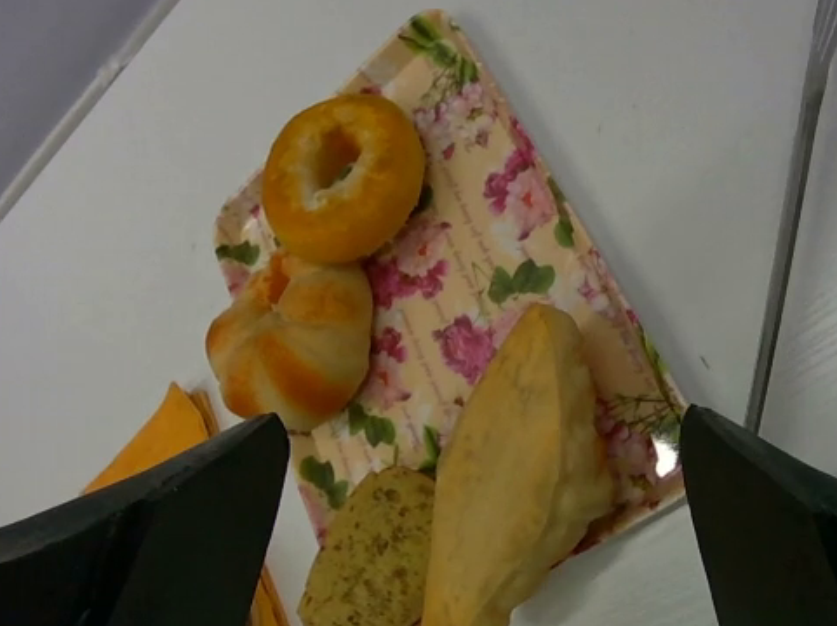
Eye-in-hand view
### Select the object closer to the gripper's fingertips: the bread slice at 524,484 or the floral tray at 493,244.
bread slice

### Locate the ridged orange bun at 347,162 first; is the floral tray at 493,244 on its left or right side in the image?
right

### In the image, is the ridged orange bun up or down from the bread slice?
up

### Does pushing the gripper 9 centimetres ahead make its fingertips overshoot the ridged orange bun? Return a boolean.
False

